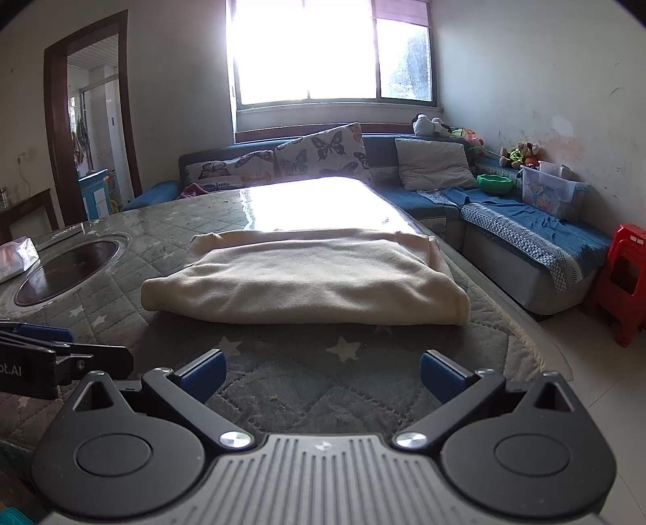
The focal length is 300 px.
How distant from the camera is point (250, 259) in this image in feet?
0.99

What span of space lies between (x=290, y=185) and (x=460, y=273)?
0.52m

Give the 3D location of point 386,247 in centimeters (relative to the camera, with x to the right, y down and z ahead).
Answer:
(6.1, -3.1, 29.1)

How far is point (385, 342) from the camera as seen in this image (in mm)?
215

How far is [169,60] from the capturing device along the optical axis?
148.0cm

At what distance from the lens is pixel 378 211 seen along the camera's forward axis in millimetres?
481

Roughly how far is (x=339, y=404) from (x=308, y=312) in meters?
0.08

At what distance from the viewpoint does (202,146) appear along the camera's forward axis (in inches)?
73.64

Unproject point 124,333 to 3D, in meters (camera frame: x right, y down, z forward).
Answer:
(-0.186, 0.051, 0.230)

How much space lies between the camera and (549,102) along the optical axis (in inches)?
51.23

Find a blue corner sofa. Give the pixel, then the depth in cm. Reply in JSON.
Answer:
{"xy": [504, 217], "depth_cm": 135.0}

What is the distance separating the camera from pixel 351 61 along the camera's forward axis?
2.34 meters

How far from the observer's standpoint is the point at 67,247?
1.568ft

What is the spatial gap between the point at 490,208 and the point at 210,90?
6.508 feet

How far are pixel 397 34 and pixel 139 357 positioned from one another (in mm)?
3347

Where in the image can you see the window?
(330,52)

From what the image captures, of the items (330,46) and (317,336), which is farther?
(330,46)

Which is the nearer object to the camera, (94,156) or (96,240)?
(96,240)

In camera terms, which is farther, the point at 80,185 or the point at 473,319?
the point at 80,185
